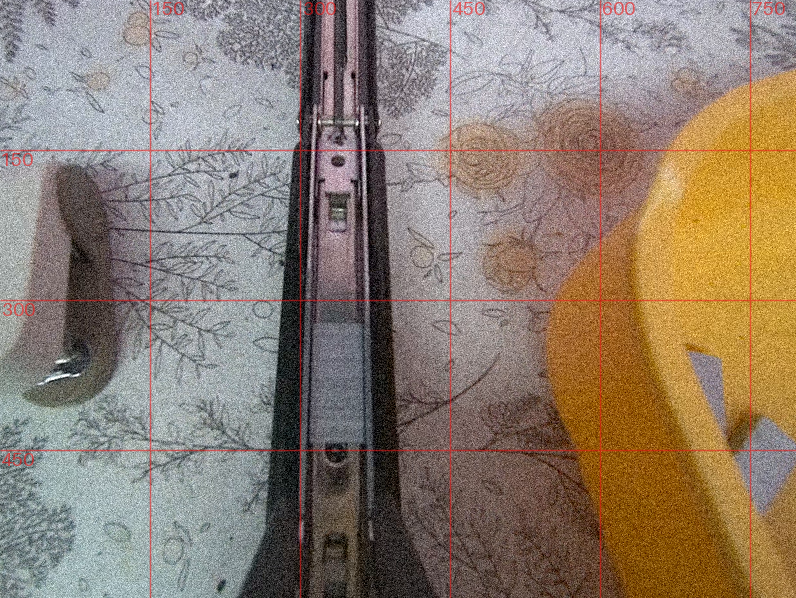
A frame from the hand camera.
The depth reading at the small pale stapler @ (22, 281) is 104 millimetres.
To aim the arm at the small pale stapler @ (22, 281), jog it 74 millimetres left and 39 millimetres up.
